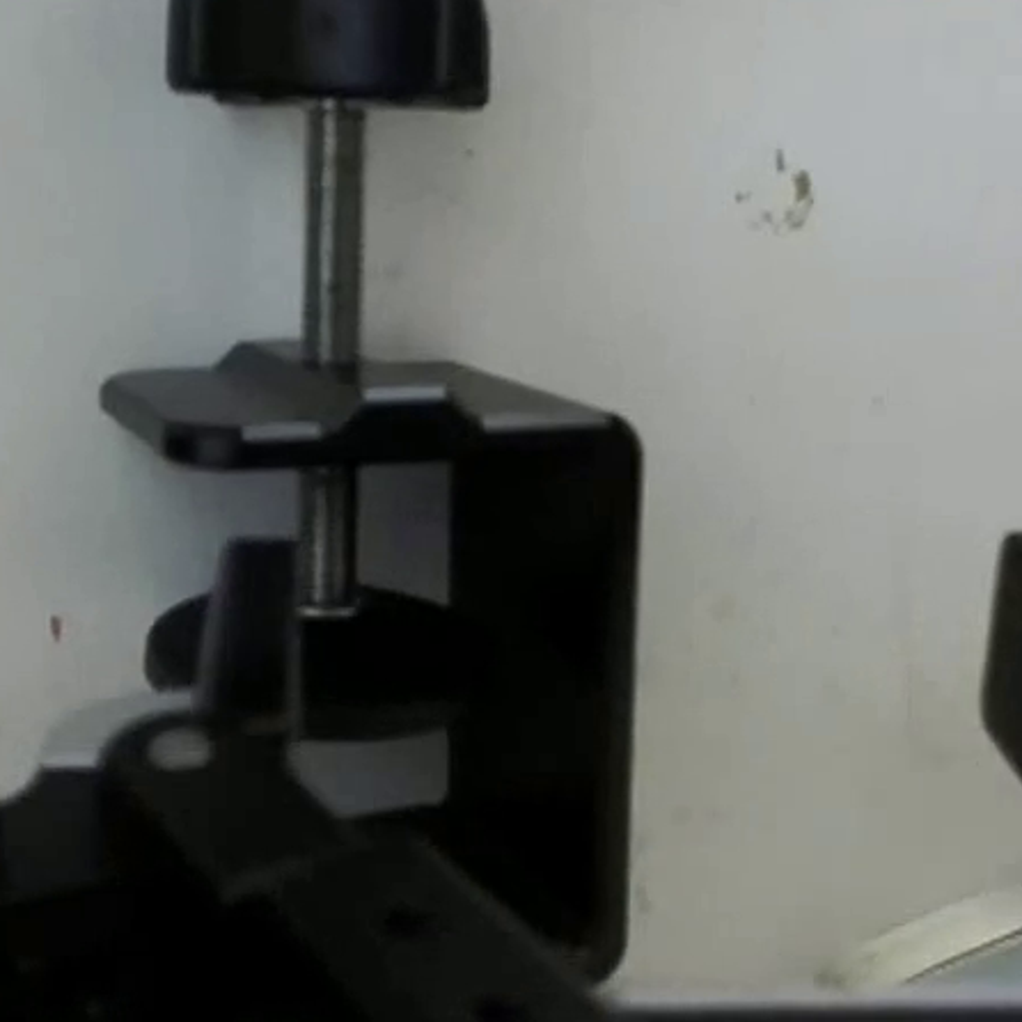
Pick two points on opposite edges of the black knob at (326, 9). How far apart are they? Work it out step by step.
Physical span ≈ 3.6 cm
Endpoints: (173, 6), (485, 13)
Apparent span = √((485 − 173)² + (13 − 6)²) = 312 px
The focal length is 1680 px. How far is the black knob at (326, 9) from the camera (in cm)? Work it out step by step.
Distance = focal length × physical span ÷ apparent span = 1680 × 3.6 ÷ 312 = 19.4 cm
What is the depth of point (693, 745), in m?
0.252
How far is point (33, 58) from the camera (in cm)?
20.7
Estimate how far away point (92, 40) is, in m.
0.209
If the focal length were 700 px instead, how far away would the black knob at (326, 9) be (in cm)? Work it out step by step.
Distance = focal length × physical span ÷ apparent span = 700 × 3.6 ÷ 312 = 8.1 cm
